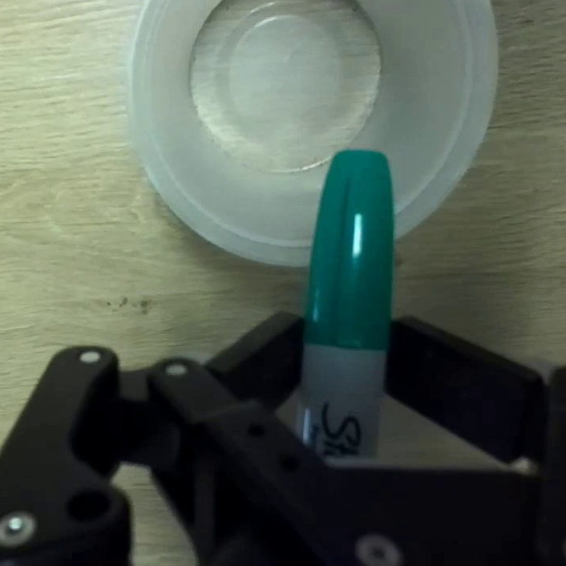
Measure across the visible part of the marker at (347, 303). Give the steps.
Real size: about 2.1 cm
Endpoints: (306, 301), (391, 306)
Size in the image = sqrt((391 - 306)^2 + (306 - 301)^2) = 85 px
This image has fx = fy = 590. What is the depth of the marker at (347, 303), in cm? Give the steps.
Depth = focal length * real size / size in the image = 590 * 2.1 / 85 = 14.6 cm
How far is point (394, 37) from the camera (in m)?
0.23
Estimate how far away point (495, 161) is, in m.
0.26
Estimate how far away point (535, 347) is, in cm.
29.1
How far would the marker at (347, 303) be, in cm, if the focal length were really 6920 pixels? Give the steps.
Depth = focal length * real size / size in the image = 6920 * 2.1 / 85 = 171.0 cm
